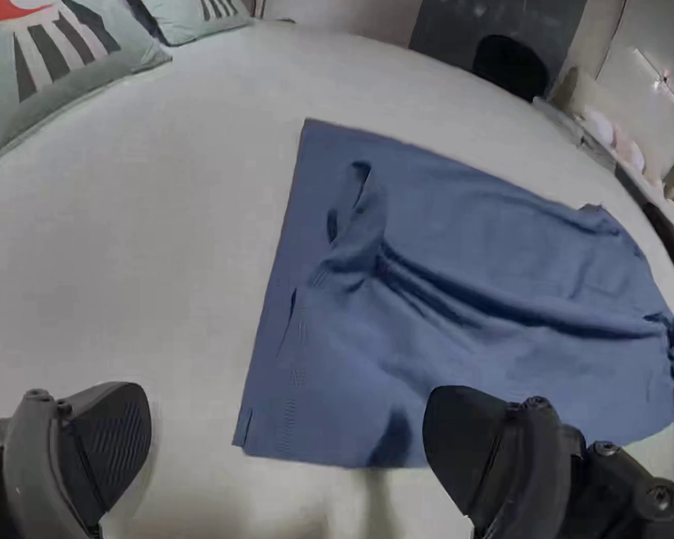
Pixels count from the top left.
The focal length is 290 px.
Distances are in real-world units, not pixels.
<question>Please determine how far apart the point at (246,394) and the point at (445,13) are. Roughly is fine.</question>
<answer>It's about 287 centimetres.</answer>
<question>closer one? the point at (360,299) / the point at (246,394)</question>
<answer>The point at (246,394) is in front.</answer>
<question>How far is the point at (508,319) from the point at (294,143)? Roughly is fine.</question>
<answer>The distance is about 24 centimetres.</answer>
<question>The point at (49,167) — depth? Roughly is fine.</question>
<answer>Roughly 18 centimetres from the viewpoint.</answer>
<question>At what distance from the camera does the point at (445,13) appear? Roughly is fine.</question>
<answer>It's 174 centimetres away.</answer>
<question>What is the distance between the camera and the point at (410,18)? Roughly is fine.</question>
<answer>Roughly 183 centimetres from the viewpoint.</answer>
